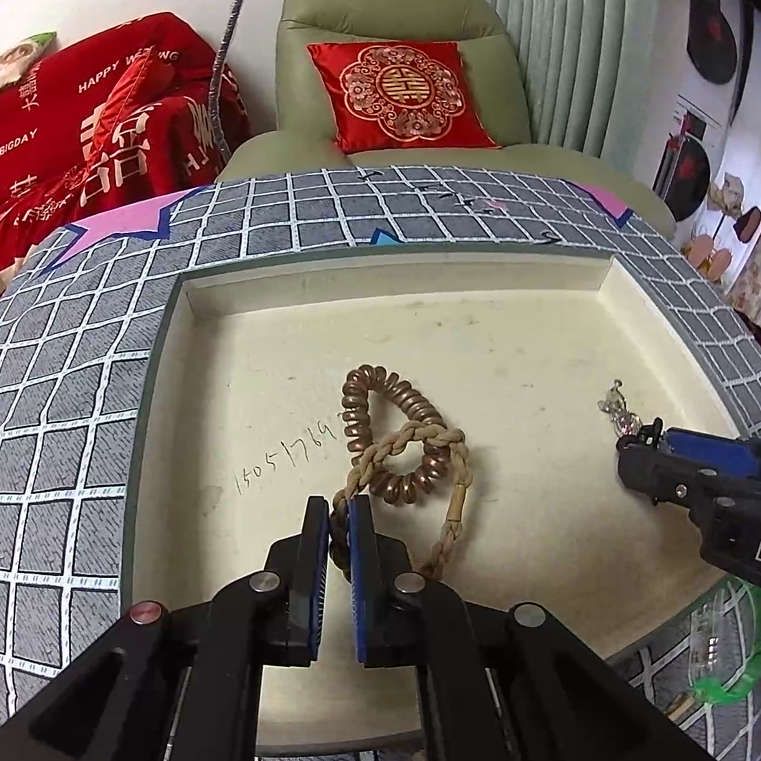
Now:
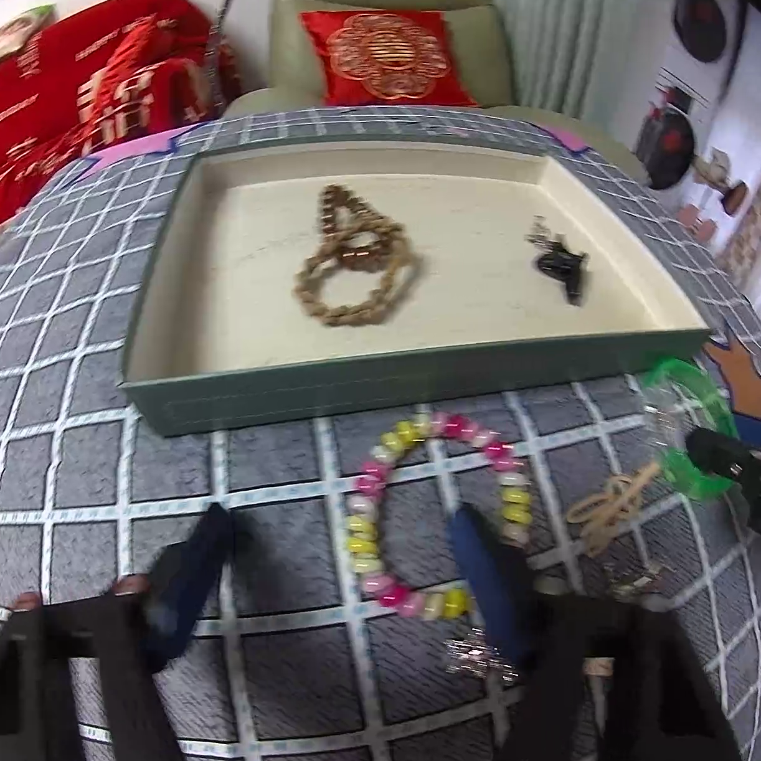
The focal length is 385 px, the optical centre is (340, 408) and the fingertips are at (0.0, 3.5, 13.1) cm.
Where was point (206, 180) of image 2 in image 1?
[196, 308]
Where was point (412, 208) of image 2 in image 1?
[463, 367]
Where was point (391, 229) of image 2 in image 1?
[447, 442]
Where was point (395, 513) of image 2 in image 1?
out of view
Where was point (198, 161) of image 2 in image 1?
[186, 283]
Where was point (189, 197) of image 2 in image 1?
[175, 338]
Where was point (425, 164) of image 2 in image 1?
[473, 281]
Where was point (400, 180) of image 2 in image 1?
[441, 308]
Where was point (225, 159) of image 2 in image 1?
[219, 281]
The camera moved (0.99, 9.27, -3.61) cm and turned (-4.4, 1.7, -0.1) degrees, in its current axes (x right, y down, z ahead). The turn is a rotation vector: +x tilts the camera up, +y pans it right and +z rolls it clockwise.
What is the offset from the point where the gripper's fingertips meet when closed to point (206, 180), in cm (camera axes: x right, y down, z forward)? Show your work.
Match in image 1: (196, 308)
Lens distortion: too large to triangulate
Depth by eye ~ 23.0 cm
Right of the camera ~ -9.7 cm
Down from the camera ~ -16.4 cm
Offset = (right, down, depth) - fingertips = (-9.7, -16.4, 23.0) - (0.0, 3.5, 13.1) = (-9.7, -19.9, 9.9) cm
Would the fingertips close on that exact spot? no
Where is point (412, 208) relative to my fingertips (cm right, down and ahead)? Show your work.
Match in image 1: (463, 367)
Lens distortion: too large to triangulate
Depth by eye ~ 21.9 cm
Right of the camera ~ 4.6 cm
Down from the camera ~ -12.8 cm
Offset = (right, down, depth) - fingertips = (4.6, -12.8, 21.9) - (0.0, 3.5, 13.1) = (4.6, -16.3, 8.8) cm
Would the fingertips close on that exact spot? no
